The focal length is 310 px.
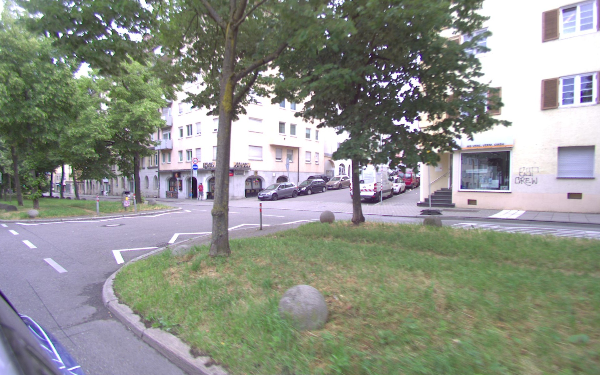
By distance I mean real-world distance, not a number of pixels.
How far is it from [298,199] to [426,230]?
1773 centimetres

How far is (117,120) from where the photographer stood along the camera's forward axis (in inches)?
697

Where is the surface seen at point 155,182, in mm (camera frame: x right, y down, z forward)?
(-19066, -592, 42627)

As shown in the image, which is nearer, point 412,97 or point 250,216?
point 412,97

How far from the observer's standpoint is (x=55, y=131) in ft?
51.5

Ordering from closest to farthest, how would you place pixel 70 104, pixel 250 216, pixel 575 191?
1. pixel 250 216
2. pixel 575 191
3. pixel 70 104

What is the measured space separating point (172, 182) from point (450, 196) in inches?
1358

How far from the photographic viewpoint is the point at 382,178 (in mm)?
22015

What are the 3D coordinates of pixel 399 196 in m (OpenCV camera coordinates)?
(7.86, 0.74, 23.60)

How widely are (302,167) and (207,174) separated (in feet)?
35.2

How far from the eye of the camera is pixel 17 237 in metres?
7.02

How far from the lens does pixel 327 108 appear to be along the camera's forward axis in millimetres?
6156

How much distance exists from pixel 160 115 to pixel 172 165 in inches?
874

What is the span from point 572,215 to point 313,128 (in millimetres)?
28531

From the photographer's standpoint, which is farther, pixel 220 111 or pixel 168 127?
pixel 168 127

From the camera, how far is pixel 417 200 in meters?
20.3

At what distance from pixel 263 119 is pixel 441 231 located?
27.9 metres

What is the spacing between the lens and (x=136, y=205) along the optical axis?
49.6 feet

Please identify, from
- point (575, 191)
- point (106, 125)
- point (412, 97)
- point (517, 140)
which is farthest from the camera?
point (106, 125)

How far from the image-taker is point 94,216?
36.2ft

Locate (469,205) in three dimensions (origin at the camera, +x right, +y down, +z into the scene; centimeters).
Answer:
(898, 94, 1611)

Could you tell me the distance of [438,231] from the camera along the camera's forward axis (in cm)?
612
